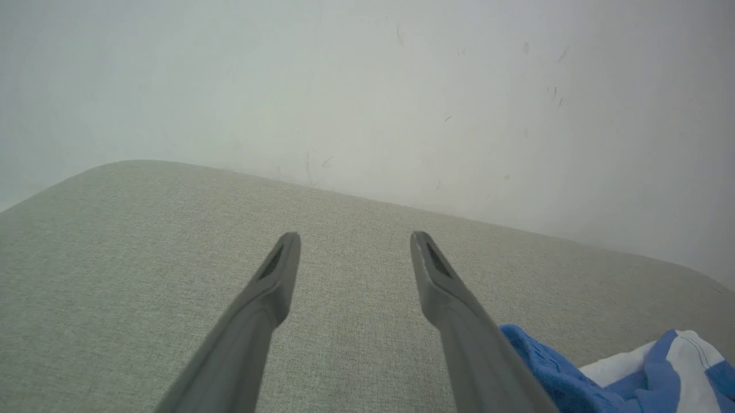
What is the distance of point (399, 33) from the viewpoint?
44.2 centimetres

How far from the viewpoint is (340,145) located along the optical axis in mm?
540

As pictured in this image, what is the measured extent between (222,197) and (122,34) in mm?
381

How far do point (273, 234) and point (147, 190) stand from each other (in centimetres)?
18.0

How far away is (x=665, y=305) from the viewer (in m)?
0.318

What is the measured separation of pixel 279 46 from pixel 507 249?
462mm

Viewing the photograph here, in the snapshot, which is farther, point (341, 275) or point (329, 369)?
point (341, 275)

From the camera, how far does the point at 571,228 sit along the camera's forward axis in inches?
23.84

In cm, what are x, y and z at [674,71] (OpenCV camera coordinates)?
(52.2, -21.5, 44.8)

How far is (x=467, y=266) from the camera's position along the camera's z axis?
308mm

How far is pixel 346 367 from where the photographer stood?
187 millimetres

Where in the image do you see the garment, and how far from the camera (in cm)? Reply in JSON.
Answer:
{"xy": [620, 373], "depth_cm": 21.2}

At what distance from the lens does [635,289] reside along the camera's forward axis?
0.336 metres

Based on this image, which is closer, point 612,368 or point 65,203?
point 612,368

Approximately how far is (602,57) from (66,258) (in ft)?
2.395

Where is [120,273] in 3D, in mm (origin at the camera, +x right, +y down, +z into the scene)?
(-198, 61, 220)

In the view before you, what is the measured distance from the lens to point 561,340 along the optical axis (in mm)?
240

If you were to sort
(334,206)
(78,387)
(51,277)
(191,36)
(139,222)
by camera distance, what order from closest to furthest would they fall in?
(78,387), (51,277), (139,222), (334,206), (191,36)
